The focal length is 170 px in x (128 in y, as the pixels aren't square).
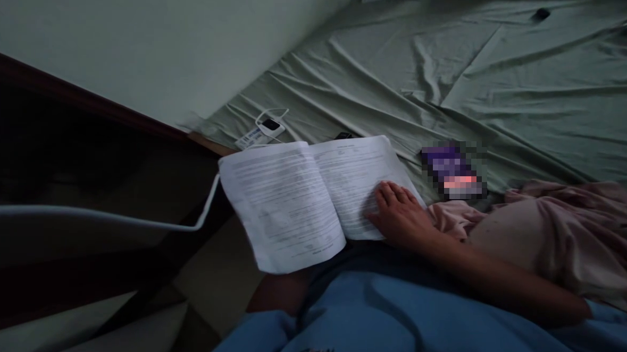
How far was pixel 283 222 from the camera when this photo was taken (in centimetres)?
33.0

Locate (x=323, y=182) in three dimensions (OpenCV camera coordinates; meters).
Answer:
(0.024, 0.019, 0.364)

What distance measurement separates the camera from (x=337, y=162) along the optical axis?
0.38m

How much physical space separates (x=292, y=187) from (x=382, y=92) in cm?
44.9

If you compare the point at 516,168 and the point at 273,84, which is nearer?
the point at 516,168

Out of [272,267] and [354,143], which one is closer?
[272,267]

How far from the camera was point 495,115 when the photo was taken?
0.31 metres

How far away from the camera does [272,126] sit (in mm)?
529

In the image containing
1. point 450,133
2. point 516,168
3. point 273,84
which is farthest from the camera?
point 273,84

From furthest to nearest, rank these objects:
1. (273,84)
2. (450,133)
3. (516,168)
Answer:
1. (273,84)
2. (450,133)
3. (516,168)

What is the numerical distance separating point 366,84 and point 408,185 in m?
0.44

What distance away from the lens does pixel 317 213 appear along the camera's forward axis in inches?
12.77

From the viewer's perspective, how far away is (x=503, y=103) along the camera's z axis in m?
0.31

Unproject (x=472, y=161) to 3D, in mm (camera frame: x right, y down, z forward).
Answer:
(334, -40, 288)

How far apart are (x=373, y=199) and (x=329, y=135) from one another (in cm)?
27.0

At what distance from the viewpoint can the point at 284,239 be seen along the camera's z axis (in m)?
0.32

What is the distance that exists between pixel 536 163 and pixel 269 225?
0.56m

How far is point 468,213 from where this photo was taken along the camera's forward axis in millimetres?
260

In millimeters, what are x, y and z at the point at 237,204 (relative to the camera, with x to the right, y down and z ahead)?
(-131, 68, 339)

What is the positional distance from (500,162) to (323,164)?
14.88 inches

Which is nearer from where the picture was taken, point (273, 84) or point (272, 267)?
point (272, 267)

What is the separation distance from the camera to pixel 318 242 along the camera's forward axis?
12.25 inches

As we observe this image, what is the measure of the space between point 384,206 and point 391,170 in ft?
0.40
